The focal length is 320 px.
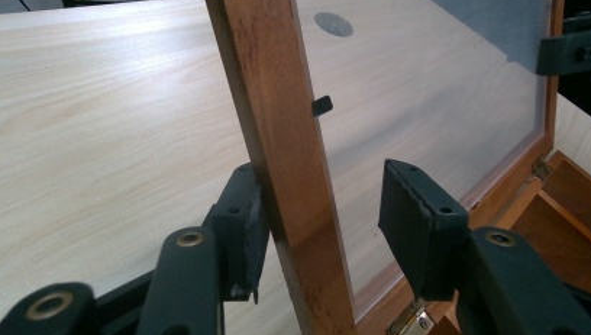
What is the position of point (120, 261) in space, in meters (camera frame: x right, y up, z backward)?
(-0.091, -0.049, -0.162)

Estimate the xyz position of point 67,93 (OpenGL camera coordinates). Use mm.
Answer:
(-155, 50, -211)

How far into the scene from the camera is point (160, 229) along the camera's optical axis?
177mm

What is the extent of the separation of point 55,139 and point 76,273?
3.43 inches

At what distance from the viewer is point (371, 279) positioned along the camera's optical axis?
0.118 meters

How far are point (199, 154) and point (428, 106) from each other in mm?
147

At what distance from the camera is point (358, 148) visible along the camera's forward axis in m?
0.101

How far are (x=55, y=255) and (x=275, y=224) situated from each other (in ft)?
0.454

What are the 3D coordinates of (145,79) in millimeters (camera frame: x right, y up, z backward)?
(-115, 67, -238)

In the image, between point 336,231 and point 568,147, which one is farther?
point 568,147

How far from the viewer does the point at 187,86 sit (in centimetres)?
24.7

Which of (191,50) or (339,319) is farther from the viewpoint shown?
(191,50)

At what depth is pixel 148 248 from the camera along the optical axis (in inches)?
6.68

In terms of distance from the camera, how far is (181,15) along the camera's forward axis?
0.297 metres

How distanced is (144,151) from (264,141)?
15.8 cm

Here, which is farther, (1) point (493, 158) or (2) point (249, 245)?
(1) point (493, 158)

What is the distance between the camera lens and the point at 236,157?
221 mm

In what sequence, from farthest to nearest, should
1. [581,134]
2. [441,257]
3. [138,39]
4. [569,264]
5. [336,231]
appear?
[581,134] > [138,39] > [569,264] > [336,231] > [441,257]

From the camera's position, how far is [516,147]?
208mm

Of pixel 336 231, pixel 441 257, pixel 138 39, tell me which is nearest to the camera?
pixel 441 257

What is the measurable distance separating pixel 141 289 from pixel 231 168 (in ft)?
0.497

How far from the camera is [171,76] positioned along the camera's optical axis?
0.248 metres

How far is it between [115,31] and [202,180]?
0.162 metres
